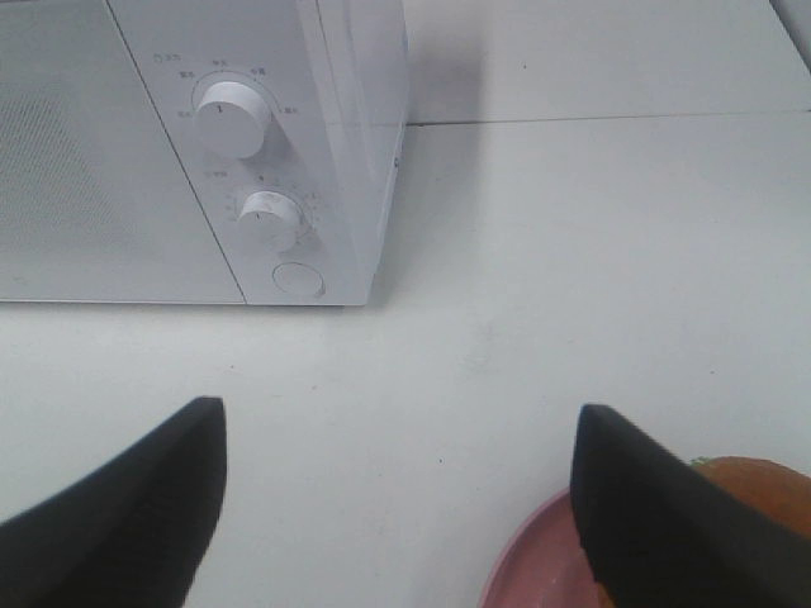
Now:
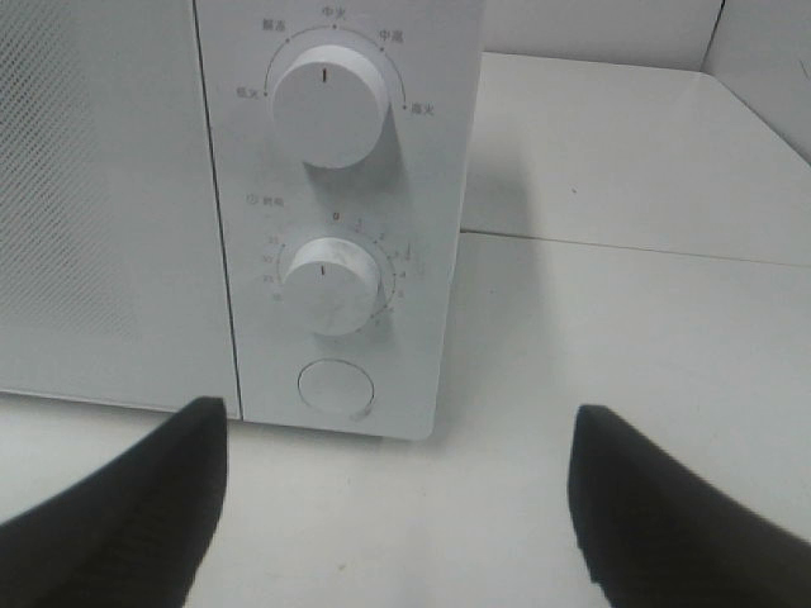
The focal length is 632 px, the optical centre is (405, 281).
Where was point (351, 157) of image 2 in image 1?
[252, 151]
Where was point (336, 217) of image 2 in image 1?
[262, 178]
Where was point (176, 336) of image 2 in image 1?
[189, 257]
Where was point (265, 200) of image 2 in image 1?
[215, 173]
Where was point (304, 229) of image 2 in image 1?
[245, 188]
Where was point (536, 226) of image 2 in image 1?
[486, 107]
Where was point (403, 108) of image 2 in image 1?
[280, 111]
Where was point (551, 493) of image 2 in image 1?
[453, 330]
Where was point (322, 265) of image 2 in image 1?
[257, 213]
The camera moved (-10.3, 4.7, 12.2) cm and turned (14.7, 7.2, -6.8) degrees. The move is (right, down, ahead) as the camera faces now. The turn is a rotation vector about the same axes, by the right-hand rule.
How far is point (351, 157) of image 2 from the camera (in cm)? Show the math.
Same point in image 1: (252, 151)
Lens distortion: small
Without the rotation = (252, 151) rotated by (-14.7, -7.2, 6.8) degrees = (177, 291)
Disparity in x = 177 - 351 = -174 px
Pixels from centre = 177 - 405 = -228 px
Depth = (focal length * move right - pixels from centre * move ahead) / disparity = (632 * (-10.3) - (-228) * 12.2) / (-174) = (-6509.6 - (-2781.6)) / (-174) = -3728 / (-174) = 21.4 cm
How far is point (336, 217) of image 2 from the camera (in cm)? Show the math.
Same point in image 1: (262, 178)
Lens distortion: small
Without the rotation = (262, 178) rotated by (-14.7, -7.2, 6.8) degrees = (182, 319)
Disparity in x = 182 - 336 = -154 px
Pixels from centre = 182 - 405 = -223 px
Depth = (focal length * move right - pixels from centre * move ahead) / disparity = (632 * (-10.3) - (-223) * 12.2) / (-154) = (-6509.6 - (-2720.6)) / (-154) = -3789 / (-154) = 24.6 cm
